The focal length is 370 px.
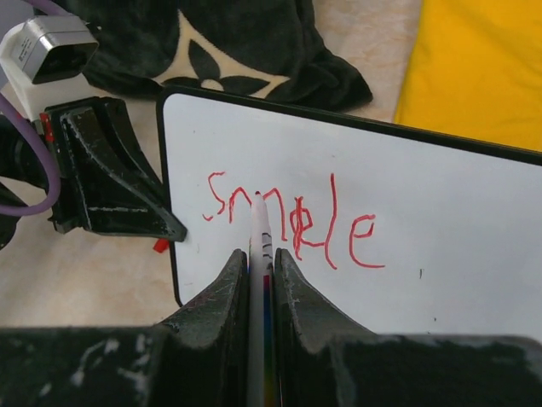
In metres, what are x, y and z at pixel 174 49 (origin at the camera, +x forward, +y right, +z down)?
(0.395, -0.103, -0.164)

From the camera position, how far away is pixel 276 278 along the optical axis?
0.354 feet

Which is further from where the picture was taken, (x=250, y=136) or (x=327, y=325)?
(x=250, y=136)

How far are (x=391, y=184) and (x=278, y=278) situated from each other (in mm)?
122

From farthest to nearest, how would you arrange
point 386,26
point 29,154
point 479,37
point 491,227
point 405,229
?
point 386,26
point 479,37
point 29,154
point 405,229
point 491,227

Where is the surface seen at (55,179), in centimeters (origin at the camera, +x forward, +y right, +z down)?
(27.0, -15.8, -1.7)

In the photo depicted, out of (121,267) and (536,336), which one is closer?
(536,336)

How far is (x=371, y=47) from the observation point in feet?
1.552

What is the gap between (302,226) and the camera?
0.244 meters

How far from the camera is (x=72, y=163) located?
274mm

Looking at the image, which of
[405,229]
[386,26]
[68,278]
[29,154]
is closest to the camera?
[405,229]

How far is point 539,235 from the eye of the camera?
18.2 centimetres

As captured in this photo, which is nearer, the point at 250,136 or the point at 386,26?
the point at 250,136

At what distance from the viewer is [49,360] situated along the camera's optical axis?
0.032 metres

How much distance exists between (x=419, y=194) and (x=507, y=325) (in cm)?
9.6

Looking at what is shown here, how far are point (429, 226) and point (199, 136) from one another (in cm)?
15.5

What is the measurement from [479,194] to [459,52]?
0.265m

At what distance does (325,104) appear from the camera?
0.437 metres

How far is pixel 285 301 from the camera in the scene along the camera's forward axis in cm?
9.0

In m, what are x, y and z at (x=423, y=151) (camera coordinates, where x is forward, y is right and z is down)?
(0.189, 0.079, -0.027)

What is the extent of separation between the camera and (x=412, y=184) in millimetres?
199

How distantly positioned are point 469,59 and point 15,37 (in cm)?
39.9

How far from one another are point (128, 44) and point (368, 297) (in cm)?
35.7
